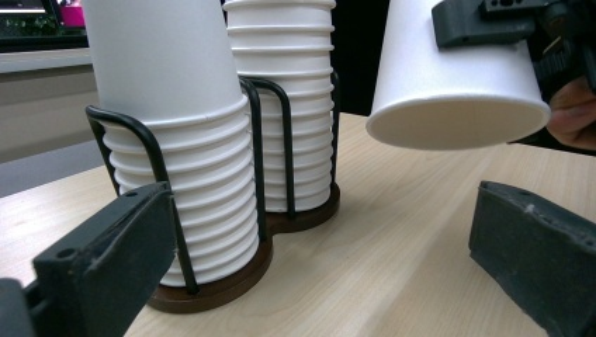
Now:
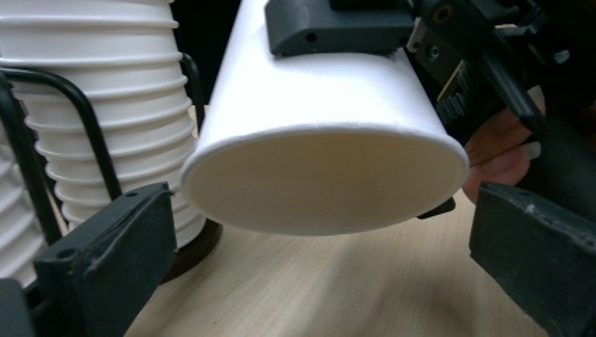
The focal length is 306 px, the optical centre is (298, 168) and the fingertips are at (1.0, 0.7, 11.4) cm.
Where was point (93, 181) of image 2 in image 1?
[278, 152]
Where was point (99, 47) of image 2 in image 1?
[295, 65]
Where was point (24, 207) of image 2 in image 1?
[252, 164]
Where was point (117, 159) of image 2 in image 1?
[295, 138]
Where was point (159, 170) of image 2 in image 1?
[312, 149]
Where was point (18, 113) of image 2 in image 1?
[260, 106]
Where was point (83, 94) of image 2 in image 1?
[286, 94]
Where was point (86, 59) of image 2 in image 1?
[288, 72]
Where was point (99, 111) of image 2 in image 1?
[291, 105]
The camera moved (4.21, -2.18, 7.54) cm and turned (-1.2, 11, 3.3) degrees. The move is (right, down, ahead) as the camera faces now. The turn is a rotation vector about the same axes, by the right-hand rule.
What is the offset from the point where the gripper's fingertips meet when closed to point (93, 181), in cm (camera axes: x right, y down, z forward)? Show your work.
Same point in image 1: (278, 152)
Lens distortion: small
With the camera's turn undone = (278, 152) rotated by (1.2, -11, -3.3) degrees = (216, 148)
Disparity in x = 216 − 93 = 123 px
Pixels from centre = 216 − 298 = -82 px
Depth = (focal length × move right − pixels from centre × move ahead) / disparity = (306 × 4.21 − (-82) × 7.54) / 123 = (1288.26 − (-618.28)) / 123 = 1906.54 / 123 = 15.5 cm
Right of the camera = (x − centre x) × depth / focal length = (93 − 298) × 15.5 / 306 = -10.4 cm
Down from the camera = (y − centre y) × depth / focal length = (181 − 168) × 15.5 / 306 = 0.7 cm
Offset = (right, down, depth) − fingertips = (-10.4, 0.7, 15.5) − (1.0, 0.7, 11.4) = (-11.4, 0.0, 4.1) cm
Would the fingertips close on that exact spot? no
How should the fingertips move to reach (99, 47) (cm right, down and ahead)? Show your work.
Same point in image 1: (295, 65)
Lens distortion: small
With the camera's turn undone = (295, 65) rotated by (1.2, -11, -3.3) degrees = (229, 57)
Disparity in x = 229 − 99 = 130 px
Pixels from centre = 229 − 298 = -69 px
Depth = (focal length × move right − pixels from centre × move ahead) / disparity = (306 × 4.21 − (-69) × 7.54) / 130 = (1288.26 − (-520.26)) / 130 = 1808.52 / 130 = 13.9 cm
Right of the camera = (x − centre x) × depth / focal length = (99 − 298) × 13.9 / 306 = -9.0 cm
Down from the camera = (y − centre y) × depth / focal length = (47 − 168) × 13.9 / 306 = -5.5 cm
Offset = (right, down, depth) − fingertips = (-9.0, -5.5, 13.9) − (1.0, 0.7, 11.4) = (-10.0, -6.2, 2.5) cm
Would the fingertips close on that exact spot? no
